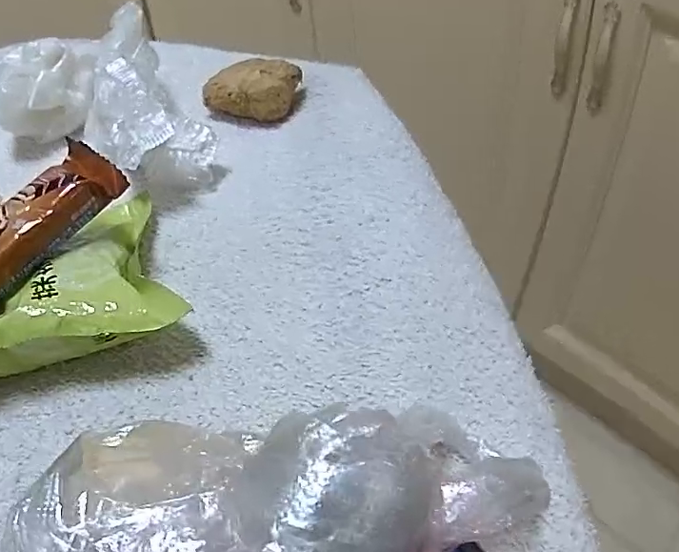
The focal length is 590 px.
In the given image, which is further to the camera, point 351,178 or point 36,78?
point 36,78

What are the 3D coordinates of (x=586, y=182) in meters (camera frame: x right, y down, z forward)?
(0.310, -0.125, 0.685)

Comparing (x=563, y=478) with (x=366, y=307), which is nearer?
(x=563, y=478)

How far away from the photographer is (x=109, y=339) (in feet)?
0.47

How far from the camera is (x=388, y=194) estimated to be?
184 mm

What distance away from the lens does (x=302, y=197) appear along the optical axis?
19.0 cm

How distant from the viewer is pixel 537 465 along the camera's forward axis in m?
0.12

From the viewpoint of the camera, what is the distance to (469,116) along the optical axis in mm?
745

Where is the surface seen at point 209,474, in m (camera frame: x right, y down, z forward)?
(-0.024, 0.036, 0.102)

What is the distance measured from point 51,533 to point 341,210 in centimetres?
12.5

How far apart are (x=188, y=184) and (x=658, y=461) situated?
93.0 cm

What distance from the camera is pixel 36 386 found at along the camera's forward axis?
143 mm

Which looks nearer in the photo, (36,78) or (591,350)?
(36,78)

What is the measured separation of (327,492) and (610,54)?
628mm

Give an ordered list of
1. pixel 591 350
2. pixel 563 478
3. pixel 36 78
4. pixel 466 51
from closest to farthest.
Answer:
pixel 563 478 → pixel 36 78 → pixel 466 51 → pixel 591 350

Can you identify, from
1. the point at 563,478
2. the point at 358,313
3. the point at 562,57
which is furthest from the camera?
the point at 562,57

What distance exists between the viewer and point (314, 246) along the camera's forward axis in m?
0.17

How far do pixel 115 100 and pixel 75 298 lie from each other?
0.311 ft

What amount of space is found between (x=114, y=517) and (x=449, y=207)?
0.13m

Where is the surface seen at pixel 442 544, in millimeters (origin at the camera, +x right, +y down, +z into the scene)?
(21, 49, 102)

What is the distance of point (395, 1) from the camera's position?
700 millimetres

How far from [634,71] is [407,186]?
20.53 inches

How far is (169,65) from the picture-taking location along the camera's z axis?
0.27 metres
